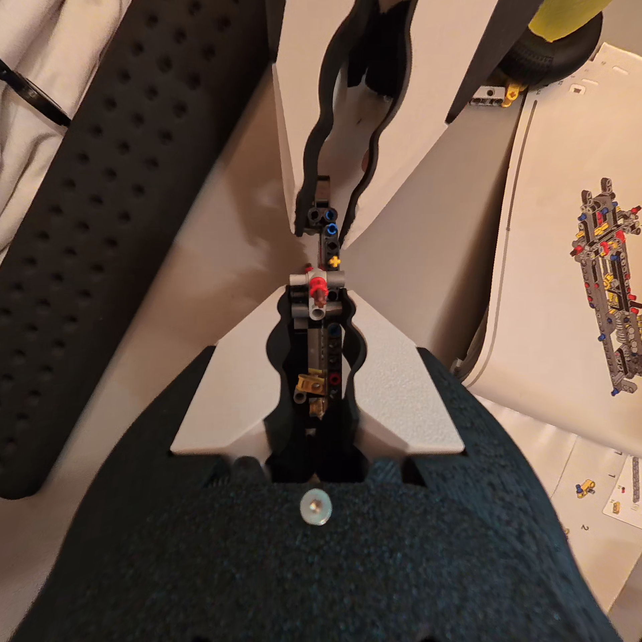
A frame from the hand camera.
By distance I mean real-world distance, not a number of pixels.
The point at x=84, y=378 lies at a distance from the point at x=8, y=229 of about 0.156 meters.
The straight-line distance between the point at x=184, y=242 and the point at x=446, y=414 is 0.220 meters.
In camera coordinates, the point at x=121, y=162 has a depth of 0.192 meters.
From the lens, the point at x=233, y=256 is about 0.215 meters away.
